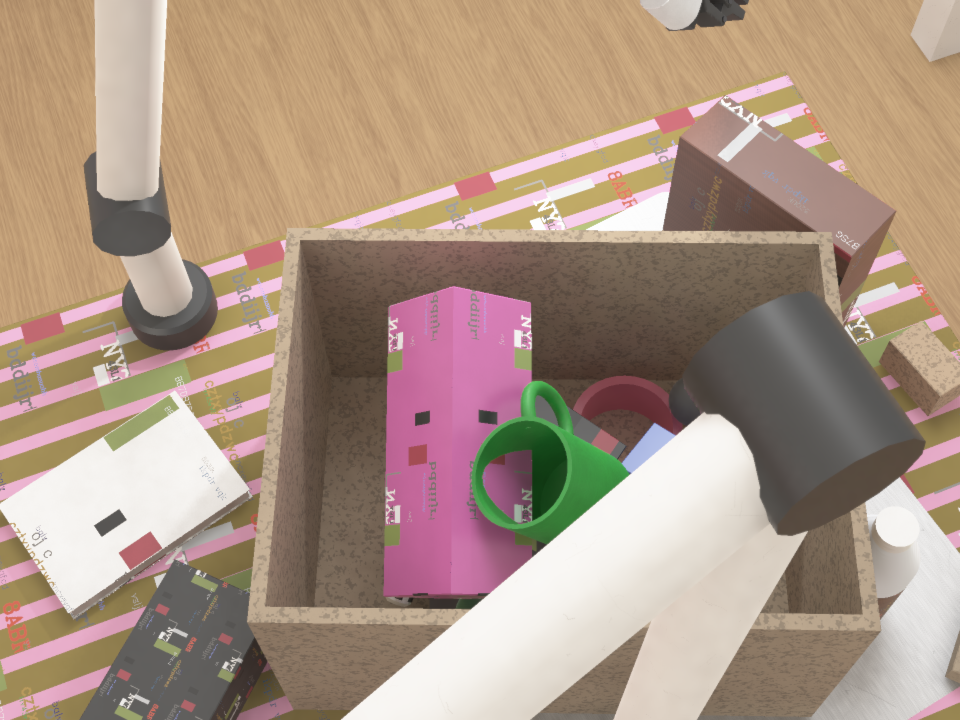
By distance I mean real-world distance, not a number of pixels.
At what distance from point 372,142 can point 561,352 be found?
1.039 m

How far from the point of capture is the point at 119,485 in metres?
1.135

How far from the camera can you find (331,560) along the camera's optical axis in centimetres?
111.4

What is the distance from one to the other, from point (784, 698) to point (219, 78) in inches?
58.99

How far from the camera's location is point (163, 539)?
3.647 feet

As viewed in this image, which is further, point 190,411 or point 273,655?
point 190,411

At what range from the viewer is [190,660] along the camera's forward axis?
1015mm

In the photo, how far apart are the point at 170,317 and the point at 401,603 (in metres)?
0.338

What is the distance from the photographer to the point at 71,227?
2038mm

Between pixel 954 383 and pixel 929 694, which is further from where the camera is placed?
pixel 954 383

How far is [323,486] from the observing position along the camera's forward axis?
45.09 inches

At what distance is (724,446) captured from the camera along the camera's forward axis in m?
0.422

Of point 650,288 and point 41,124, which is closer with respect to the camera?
point 650,288

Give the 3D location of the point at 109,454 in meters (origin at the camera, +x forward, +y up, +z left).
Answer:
(1.148, -0.079, 0.311)

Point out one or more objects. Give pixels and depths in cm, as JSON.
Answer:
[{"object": "box", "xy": [923, 368], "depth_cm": 115.1}]

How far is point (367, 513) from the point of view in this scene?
3.719 feet

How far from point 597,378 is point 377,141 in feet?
3.337

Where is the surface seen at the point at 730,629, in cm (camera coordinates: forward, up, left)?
(56.2, -11.1, -10.3)
